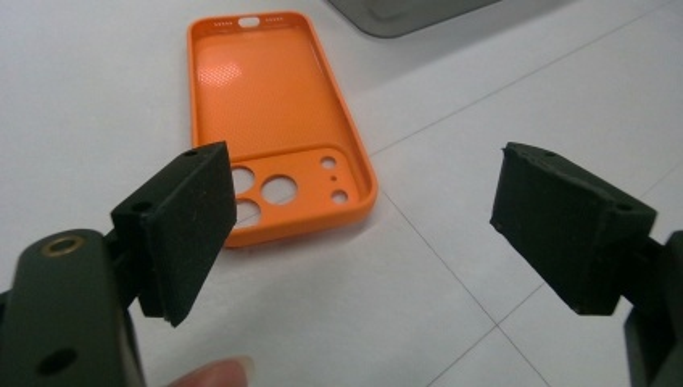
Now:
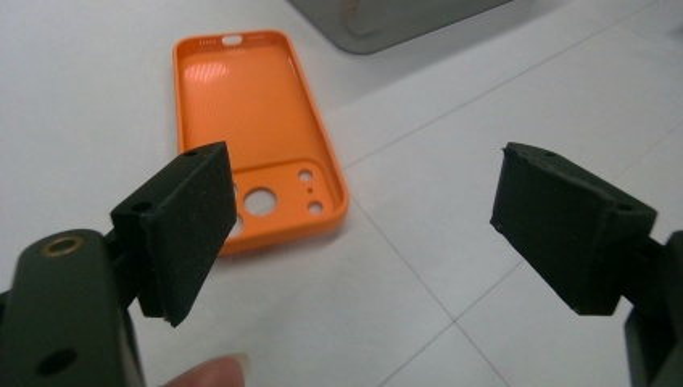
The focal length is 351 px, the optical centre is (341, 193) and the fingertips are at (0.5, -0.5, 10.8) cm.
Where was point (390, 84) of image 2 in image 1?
[417, 69]
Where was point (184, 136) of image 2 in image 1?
[198, 123]
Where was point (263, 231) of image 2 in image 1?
[282, 221]
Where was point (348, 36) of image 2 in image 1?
[372, 19]
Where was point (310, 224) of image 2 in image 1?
[333, 215]
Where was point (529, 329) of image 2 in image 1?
[582, 336]
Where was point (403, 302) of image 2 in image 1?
[439, 302]
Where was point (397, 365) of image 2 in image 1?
[434, 373]
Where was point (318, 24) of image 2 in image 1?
[339, 7]
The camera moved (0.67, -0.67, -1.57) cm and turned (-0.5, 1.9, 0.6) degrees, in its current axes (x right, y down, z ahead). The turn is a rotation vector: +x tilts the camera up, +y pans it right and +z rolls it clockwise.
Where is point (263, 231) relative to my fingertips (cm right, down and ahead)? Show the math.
In image 1: (282, 221)
Lens distortion: small
Without the rotation = (282, 221) rotated by (0.5, -1.9, -0.6) degrees = (270, 219)
Parallax in y = 219 - 231 = -12 px
Pixels from centre = 219 - 193 = 26 px
Depth = (focal length × move down - pixels from centre × move ahead) / parallax = (351 × (-0.67) - 26 × (-1.57)) / (-12) = (-235.17 - (-40.82)) / (-12) = -194.35 / (-12) = 16.2 cm
Right of the camera = (x - centre x) × depth / focal length = (263 - 341) × 16.2 / 351 = -3.6 cm
Down from the camera = (y - centre y) × depth / focal length = (231 - 193) × 16.2 / 351 = 1.8 cm
From the fingertips = (right, down, depth) - fingertips = (-3.6, 1.8, 16.2) - (0.5, -0.5, 10.8) = (-4.1, 2.3, 5.4) cm
Between the fingers? no
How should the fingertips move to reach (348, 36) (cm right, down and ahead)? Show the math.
In image 1: (372, 19)
Lens distortion: small
Without the rotation = (372, 19) rotated by (0.5, -1.9, -0.6) degrees = (359, 15)
Parallax in y = 15 - 36 = -21 px
Pixels from centre = 15 - 193 = -178 px
Depth = (focal length × move down - pixels from centre × move ahead) / parallax = (351 × (-0.67) - (-178) × (-1.57)) / (-21) = (-235.17 - 279.46) / (-21) = -514.63 / (-21) = 24.5 cm
Right of the camera = (x - centre x) × depth / focal length = (348 - 341) × 24.5 / 351 = 0.5 cm
Down from the camera = (y - centre y) × depth / focal length = (36 - 193) × 24.5 / 351 = -11.0 cm
From the fingertips = (right, down, depth) - fingertips = (0.5, -11.0, 24.5) - (0.5, -0.5, 10.8) = (0.0, -10.5, 13.7) cm
Between the fingers? no
